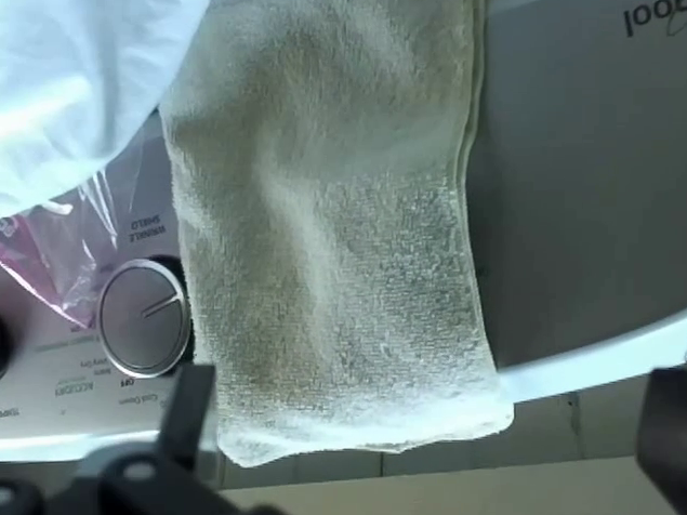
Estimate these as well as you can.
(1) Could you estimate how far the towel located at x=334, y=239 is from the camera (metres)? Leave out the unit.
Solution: 0.38
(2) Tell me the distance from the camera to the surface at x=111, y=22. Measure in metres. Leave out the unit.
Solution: 0.35
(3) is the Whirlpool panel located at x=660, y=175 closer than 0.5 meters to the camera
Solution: yes
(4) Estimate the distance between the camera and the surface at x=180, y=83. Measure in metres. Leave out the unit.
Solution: 0.40
